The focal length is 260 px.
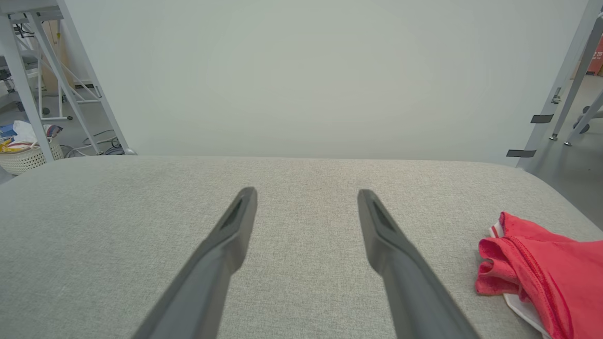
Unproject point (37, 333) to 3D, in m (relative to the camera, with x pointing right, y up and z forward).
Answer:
(-0.263, -0.164, 0.231)

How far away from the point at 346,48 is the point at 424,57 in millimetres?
170

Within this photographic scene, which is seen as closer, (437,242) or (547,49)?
(437,242)

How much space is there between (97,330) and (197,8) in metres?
0.631

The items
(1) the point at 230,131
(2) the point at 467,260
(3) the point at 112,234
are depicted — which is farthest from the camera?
(1) the point at 230,131

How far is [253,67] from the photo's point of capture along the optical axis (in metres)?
0.632

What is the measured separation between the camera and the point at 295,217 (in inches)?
13.62

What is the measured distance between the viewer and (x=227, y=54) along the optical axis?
62.4 cm

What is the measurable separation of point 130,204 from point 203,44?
432 millimetres

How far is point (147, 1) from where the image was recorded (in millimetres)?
584

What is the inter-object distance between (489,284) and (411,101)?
1.533 ft

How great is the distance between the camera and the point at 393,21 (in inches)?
20.80

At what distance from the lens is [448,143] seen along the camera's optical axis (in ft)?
2.152

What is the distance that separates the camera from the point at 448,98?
595 mm

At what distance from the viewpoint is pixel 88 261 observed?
11.73 inches

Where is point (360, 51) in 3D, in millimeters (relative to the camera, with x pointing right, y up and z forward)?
(131, 264, 570)

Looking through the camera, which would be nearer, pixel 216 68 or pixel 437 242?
pixel 437 242
